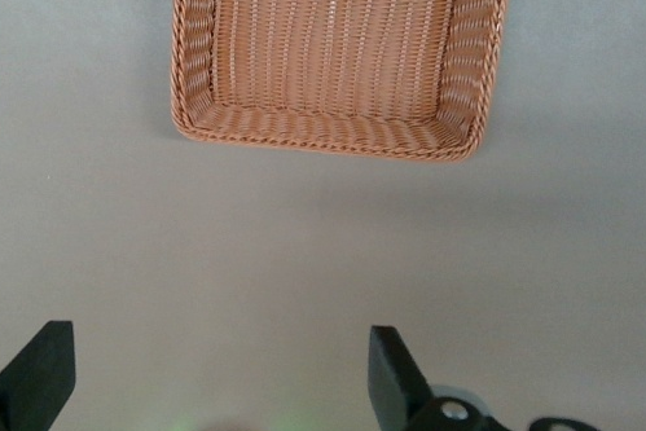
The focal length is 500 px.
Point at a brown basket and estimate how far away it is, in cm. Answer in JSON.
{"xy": [197, 113], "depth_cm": 57.6}
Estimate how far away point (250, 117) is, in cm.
59.5
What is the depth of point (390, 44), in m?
0.587
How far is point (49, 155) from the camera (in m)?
0.630
